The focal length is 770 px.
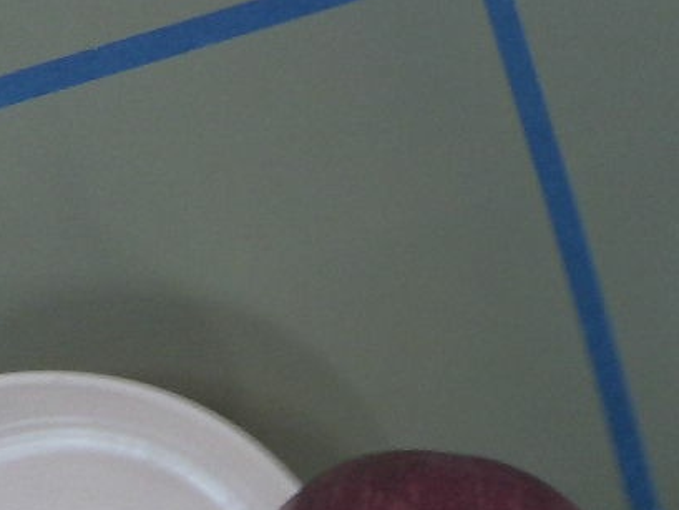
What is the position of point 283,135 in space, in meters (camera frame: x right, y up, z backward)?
(-0.019, 0.040, -0.254)

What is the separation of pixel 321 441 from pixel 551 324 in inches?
3.41

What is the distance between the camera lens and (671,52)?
0.258 m

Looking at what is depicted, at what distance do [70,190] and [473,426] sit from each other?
0.154 metres

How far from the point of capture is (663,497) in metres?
0.265

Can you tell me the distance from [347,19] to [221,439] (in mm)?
140

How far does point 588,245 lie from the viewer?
0.259 m

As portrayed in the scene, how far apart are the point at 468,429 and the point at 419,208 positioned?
7.6cm

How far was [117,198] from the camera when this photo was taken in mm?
253

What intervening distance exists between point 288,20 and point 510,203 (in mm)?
96

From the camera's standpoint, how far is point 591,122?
0.845 ft

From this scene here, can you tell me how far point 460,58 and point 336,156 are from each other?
0.053 metres

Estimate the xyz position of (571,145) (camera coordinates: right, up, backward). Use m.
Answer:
(0.079, 0.037, -0.258)

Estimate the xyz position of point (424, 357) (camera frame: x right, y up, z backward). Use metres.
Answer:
(0.028, -0.034, -0.259)

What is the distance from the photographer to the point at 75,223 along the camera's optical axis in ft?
0.830

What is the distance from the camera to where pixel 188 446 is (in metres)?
0.244

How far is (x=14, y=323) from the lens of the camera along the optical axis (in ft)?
0.833

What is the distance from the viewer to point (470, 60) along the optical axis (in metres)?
0.255
